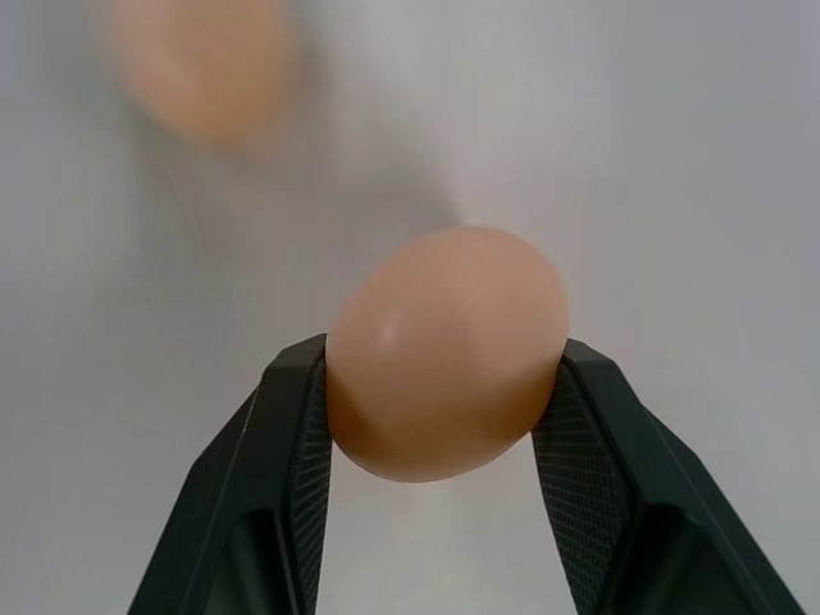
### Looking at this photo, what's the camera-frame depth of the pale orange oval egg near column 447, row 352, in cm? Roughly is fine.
About 7 cm from the camera.

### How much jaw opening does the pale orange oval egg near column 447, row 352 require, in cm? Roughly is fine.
Somewhere near 4 cm.

